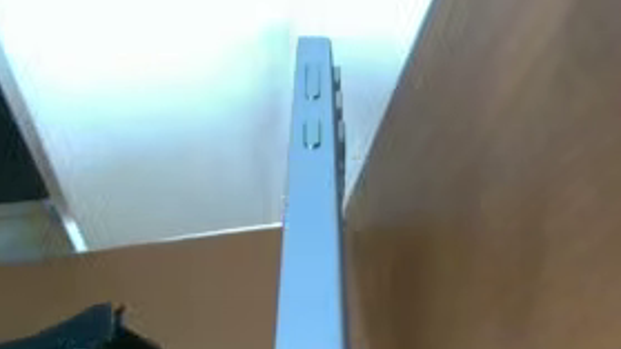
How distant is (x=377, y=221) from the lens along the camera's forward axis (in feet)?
2.794

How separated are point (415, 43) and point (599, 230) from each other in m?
0.325

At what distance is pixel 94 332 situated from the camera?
0.620ft

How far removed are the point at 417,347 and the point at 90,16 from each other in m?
0.442

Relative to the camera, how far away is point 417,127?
2.269 ft

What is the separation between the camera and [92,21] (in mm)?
596

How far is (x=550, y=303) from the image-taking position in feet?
1.524

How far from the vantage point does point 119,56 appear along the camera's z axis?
641mm

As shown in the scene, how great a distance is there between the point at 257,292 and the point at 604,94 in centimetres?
65.9

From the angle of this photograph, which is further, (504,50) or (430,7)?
(430,7)

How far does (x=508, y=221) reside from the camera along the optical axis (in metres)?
0.517

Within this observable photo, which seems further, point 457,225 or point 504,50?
point 457,225

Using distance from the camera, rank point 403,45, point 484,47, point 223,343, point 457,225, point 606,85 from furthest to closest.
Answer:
point 223,343
point 403,45
point 457,225
point 484,47
point 606,85

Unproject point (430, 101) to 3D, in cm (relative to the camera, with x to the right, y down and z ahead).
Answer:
(10.8, -6.5, 65.4)

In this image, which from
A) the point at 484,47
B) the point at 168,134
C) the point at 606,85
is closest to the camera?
the point at 606,85

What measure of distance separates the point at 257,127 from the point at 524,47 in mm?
365

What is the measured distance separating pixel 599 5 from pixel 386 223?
17.60 inches

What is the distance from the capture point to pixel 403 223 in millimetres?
757

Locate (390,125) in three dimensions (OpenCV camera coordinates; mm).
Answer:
(86, -51, 778)

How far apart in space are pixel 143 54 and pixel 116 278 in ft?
1.434

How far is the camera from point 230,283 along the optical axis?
0.984m

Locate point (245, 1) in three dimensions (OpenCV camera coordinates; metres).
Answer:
(-0.052, -0.141, 0.606)
